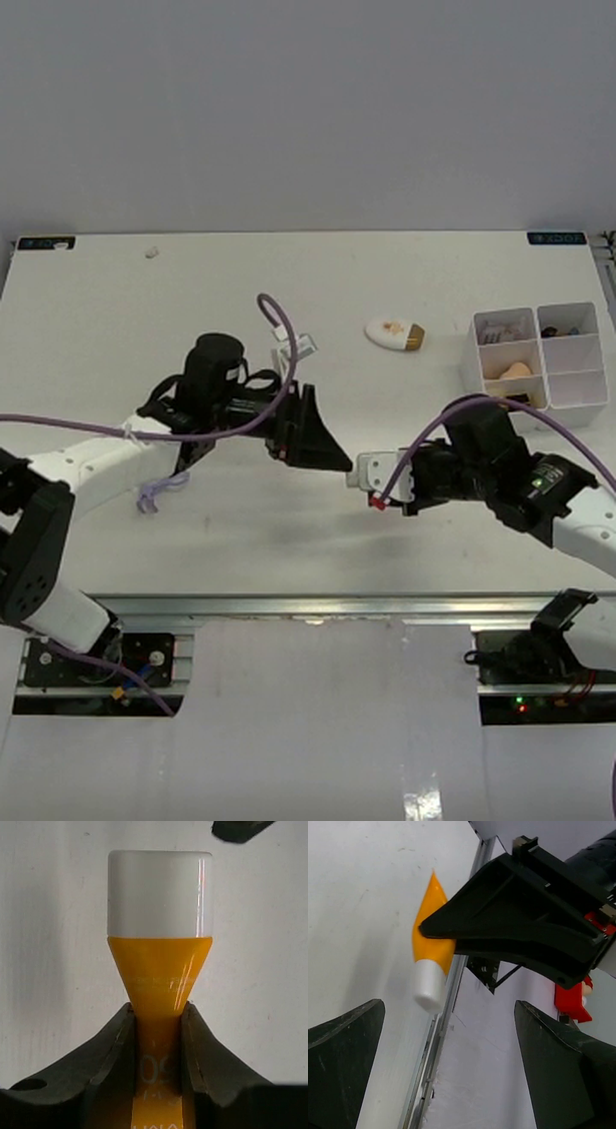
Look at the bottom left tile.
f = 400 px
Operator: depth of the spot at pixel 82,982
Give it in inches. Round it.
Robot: Roughly 10 in
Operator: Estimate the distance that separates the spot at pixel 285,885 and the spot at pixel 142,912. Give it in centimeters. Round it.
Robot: Roughly 23 cm
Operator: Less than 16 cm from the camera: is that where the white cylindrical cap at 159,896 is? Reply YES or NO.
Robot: YES
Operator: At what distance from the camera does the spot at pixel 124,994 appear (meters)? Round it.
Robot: Roughly 0.27 m
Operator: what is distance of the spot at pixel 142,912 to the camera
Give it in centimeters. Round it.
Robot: Roughly 12 cm
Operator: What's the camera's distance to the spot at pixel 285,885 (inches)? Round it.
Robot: Roughly 13 in
